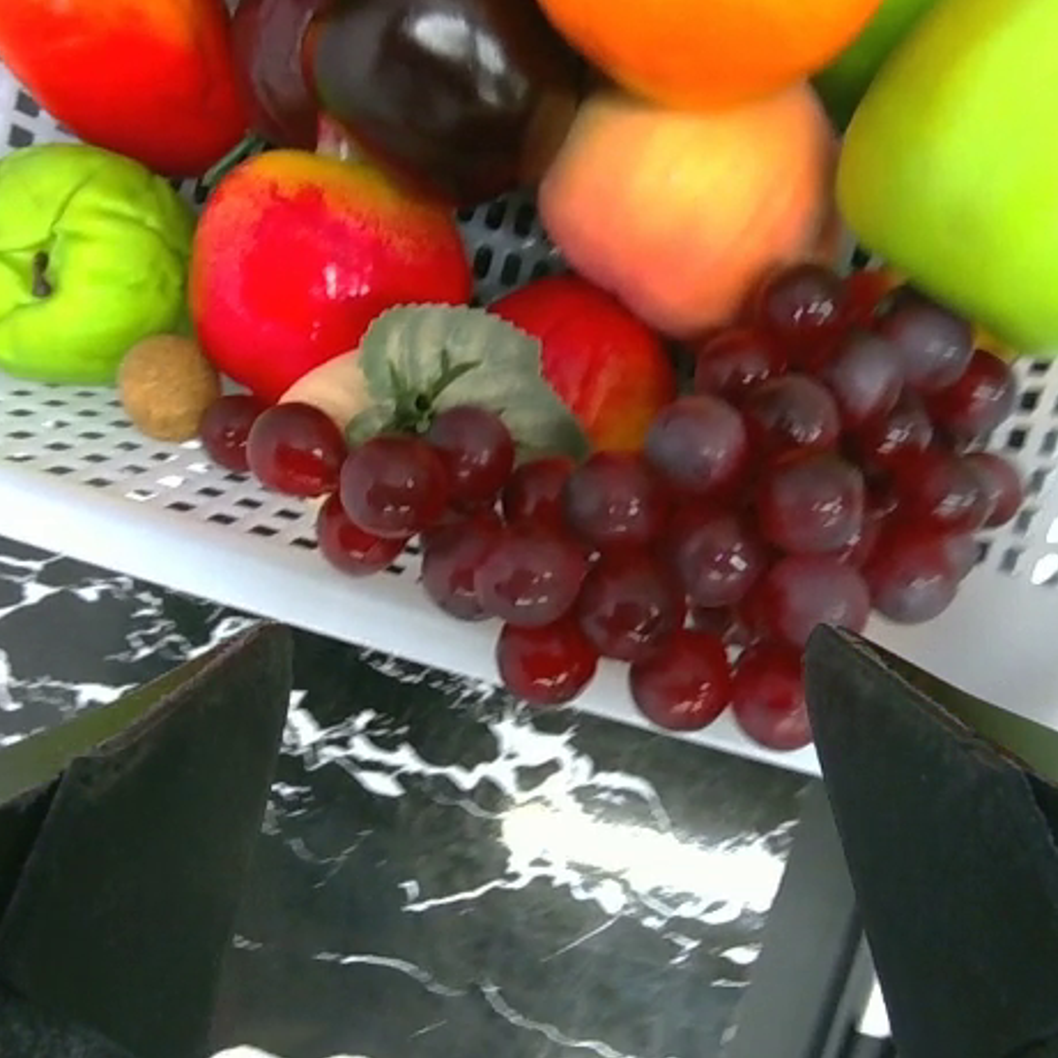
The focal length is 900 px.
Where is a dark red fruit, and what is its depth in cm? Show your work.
Pixel: (677, 684)
Edges: (642, 714), (726, 653)
Apparent size = sqrt((726 - 642)^2 + (714 - 653)^2) = 104 px
True size ≈ 2.0 cm
Depth = focal length * true size / apparent size = 900 * 2.0 / 104 = 17.3 cm
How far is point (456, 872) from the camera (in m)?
0.32
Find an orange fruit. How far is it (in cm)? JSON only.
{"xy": [688, 40], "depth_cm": 16.0}
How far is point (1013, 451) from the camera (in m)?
0.23
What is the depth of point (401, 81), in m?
0.19
